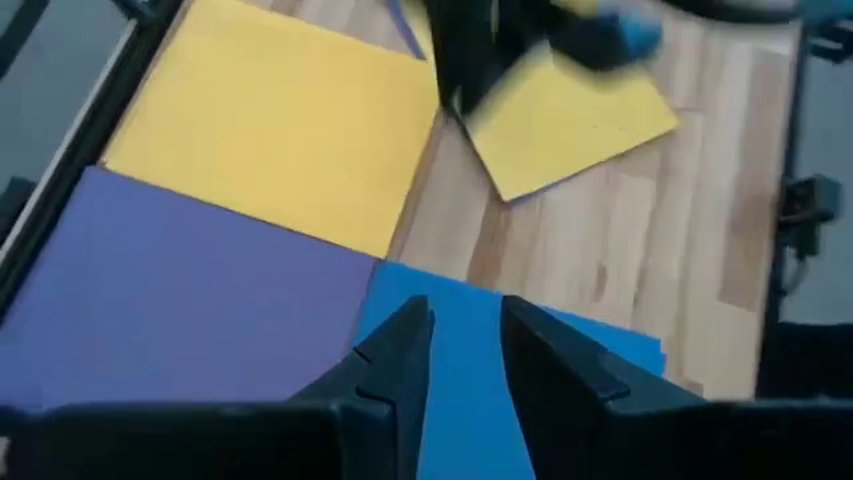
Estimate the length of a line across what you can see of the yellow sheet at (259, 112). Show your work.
Real size ~ 30.7 cm
Edge pixels: (150, 77), (416, 164)
Apparent size = sqrt((416 - 150)**2 + (164 - 77)**2) = 280 px
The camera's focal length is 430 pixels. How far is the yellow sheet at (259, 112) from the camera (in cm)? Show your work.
Depth = focal length * real size / apparent size = 430 * 30.7 / 280 = 47.1 cm
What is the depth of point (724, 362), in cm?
44.7
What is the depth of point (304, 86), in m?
0.48
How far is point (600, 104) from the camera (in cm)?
50.5
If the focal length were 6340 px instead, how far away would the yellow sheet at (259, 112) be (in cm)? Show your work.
Depth = focal length * real size / apparent size = 6340 * 30.7 / 280 = 695.1 cm
